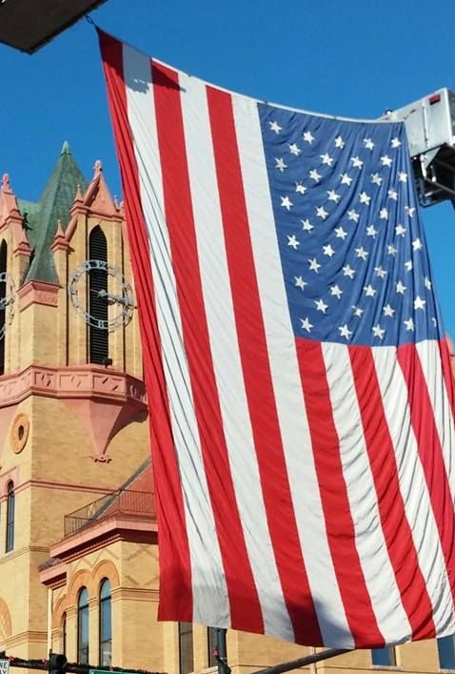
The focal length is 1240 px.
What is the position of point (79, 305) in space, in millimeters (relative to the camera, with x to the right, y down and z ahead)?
(-5421, -1151, 45367)

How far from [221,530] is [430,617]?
12.1 ft

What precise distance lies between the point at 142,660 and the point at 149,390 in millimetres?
21253

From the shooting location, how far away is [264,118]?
63.5 feet

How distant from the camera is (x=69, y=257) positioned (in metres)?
46.2

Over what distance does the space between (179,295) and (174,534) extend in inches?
130

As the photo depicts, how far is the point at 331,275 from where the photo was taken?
18.9 m

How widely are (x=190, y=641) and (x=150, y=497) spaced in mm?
4802

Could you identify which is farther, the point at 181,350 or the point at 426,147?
the point at 426,147

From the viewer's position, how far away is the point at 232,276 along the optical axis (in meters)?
17.5

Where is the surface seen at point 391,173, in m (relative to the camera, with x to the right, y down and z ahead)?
(2.75, -2.73, 20.72)

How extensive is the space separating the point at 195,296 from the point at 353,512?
3.77m

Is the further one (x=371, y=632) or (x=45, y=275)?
(x=45, y=275)

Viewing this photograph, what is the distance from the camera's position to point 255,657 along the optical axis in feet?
108

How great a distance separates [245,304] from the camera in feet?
57.4

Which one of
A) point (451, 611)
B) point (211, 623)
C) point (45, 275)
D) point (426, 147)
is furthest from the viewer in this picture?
point (45, 275)

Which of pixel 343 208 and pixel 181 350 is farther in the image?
pixel 343 208

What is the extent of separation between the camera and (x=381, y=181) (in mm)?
20442

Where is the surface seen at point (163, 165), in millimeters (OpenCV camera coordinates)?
(-905, -2413, 17441)

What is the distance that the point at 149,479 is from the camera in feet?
130

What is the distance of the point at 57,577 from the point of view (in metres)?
39.5

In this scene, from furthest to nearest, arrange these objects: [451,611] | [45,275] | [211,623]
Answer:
[45,275]
[451,611]
[211,623]

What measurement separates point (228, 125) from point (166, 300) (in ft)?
12.2
